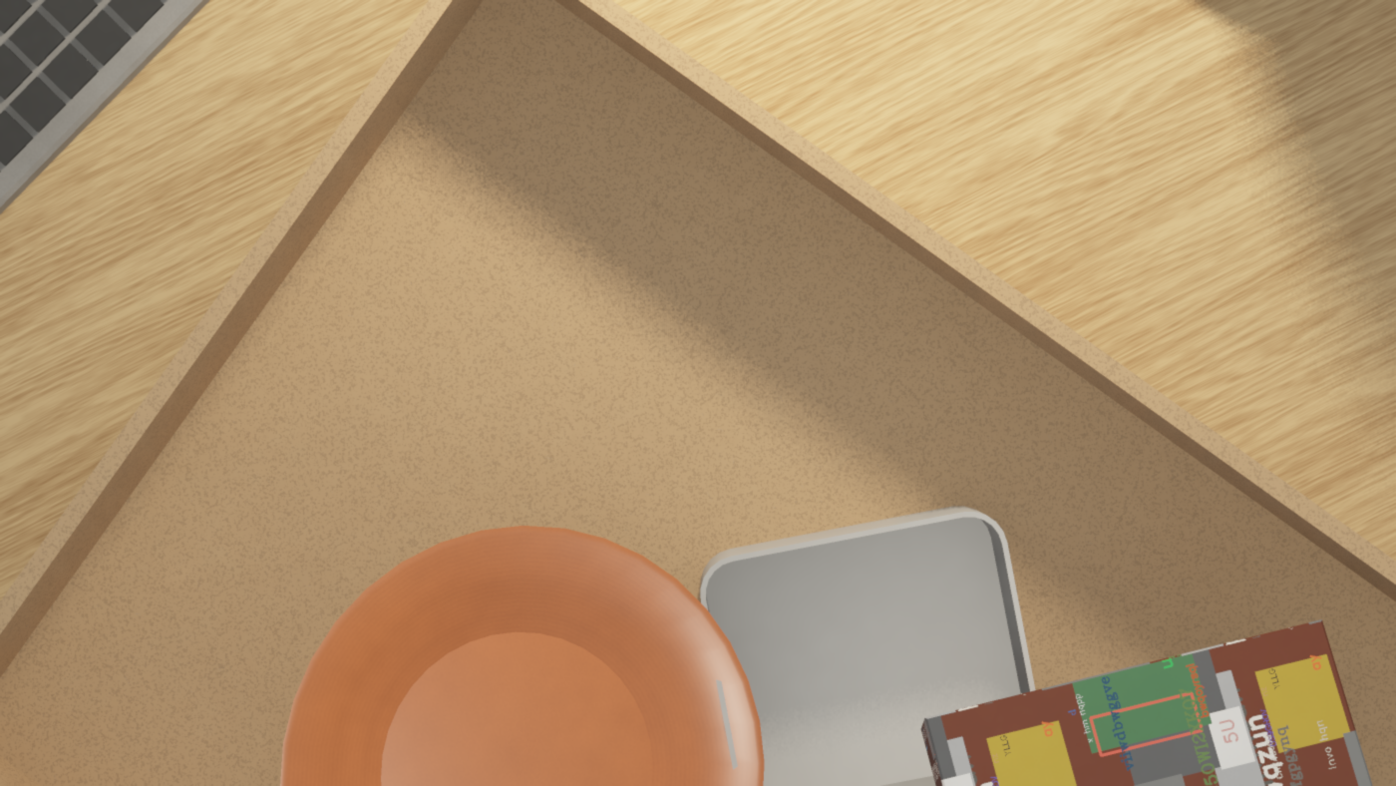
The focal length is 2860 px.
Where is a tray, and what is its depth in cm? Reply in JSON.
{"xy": [869, 640], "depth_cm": 117.3}
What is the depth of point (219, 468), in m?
1.176
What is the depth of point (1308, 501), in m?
1.104
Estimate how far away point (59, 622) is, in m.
1.176
